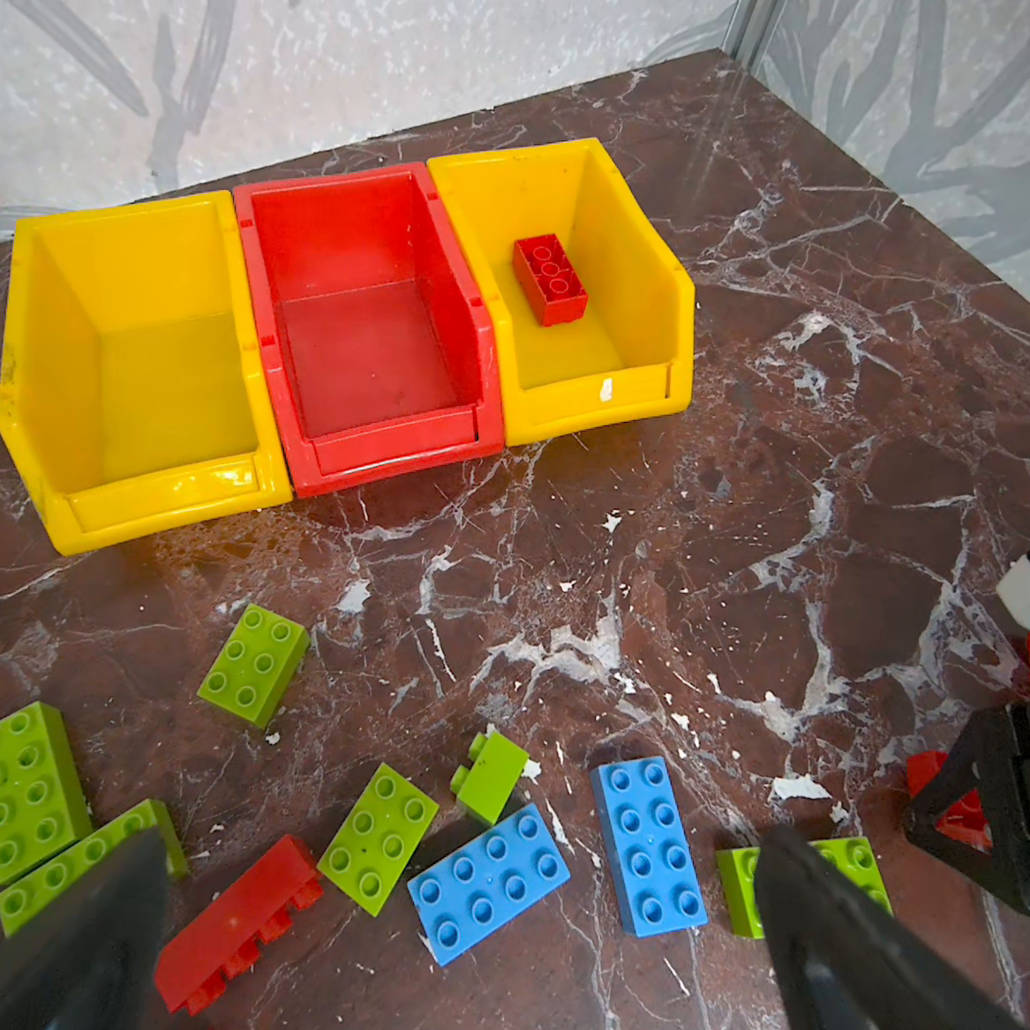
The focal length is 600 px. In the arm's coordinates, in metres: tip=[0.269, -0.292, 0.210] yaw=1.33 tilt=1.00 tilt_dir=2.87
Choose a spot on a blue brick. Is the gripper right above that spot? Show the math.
Blue brick: at (659, 898)
Spot straight below the gripper: (429, 893)
Error right in the picture: about 0.097 m
Error up in the picture: about -0.003 m
Picture right, in the arm's axes = (cos(yaw), sin(yaw)) = (cos(1.33), sin(1.33)) = (0.238, 0.971)
Picture up, in the arm's axes = (-sin(yaw), cos(yaw)) = (-0.971, 0.238)
Move = error right * picture right + error up * picture up = 0.097 * (0.238, 0.971) + (-0.003) * (-0.971, 0.238) = (0.026, 0.093) m
Goal = tip + move = (0.269, -0.292) + (0.026, 0.093) = (0.295, -0.199) m
Distance to move = sqrt(0.026^2 + 0.093^2) = 0.097 m
Lined up (within 0.02 m)? 0.097 >= 0.02, so no
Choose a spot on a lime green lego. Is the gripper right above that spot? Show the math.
Lime green lego: at (365, 858)
Spot straight below the gripper: (429, 893)
Error right in the picture: about -0.028 m
Error up in the picture: about 0.012 m
Picture right, in the arm's axes = (cos(yaw), sin(yaw)) = (cos(1.33), sin(1.33)) = (0.238, 0.971)
Picture up, in the arm's axes = (-sin(yaw), cos(yaw)) = (-0.971, 0.238)
Move = error right * picture right + error up * picture up = -0.028 * (0.238, 0.971) + 0.012 * (-0.971, 0.238) = (-0.018, -0.024) m
Goal = tip + move = (0.269, -0.292) + (-0.018, -0.024) = (0.251, -0.316) m
Distance to move = sqrt((-0.018)^2 + (-0.024)^2) = 0.030 m
Lined up (within 0.02 m)? 0.030 >= 0.02, so no
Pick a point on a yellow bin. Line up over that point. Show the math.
Yellow bin: at (136, 417)
Spot straight below the gripper: (429, 893)
Error right in the picture: about -0.188 m
Error up in the picture: about 0.243 m
Picture right, in the arm's axes = (cos(yaw), sin(yaw)) = (cos(1.33), sin(1.33)) = (0.238, 0.971)
Picture up, in the arm's axes = (-sin(yaw), cos(yaw)) = (-0.971, 0.238)
Move = error right * picture right + error up * picture up = -0.188 * (0.238, 0.971) + 0.243 * (-0.971, 0.238) = (-0.281, -0.125) m
Goal = tip + move = (0.269, -0.292) + (-0.281, -0.125) = (-0.012, -0.417) m
Distance to move = sqrt((-0.281)^2 + (-0.125)^2) = 0.308 m
Lined up to begin with (within 0.02 m)? 0.308 >= 0.02, so no
